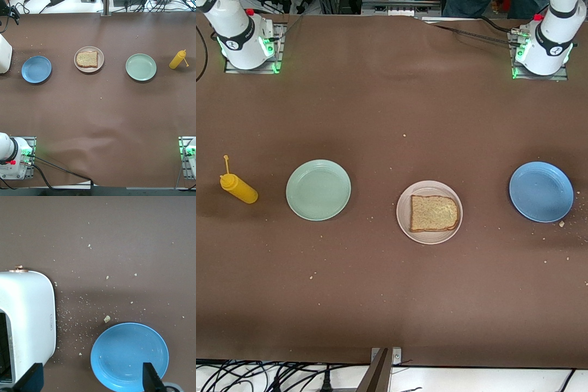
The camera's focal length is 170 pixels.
[INFO] forward gripper travel left to the toaster near column 29, row 309: 129 mm
[INFO] lateral move to align with the toaster near column 29, row 309: left 119 mm
[INFO] up/down move to align with the toaster near column 29, row 309 (tool frame): up 40 mm
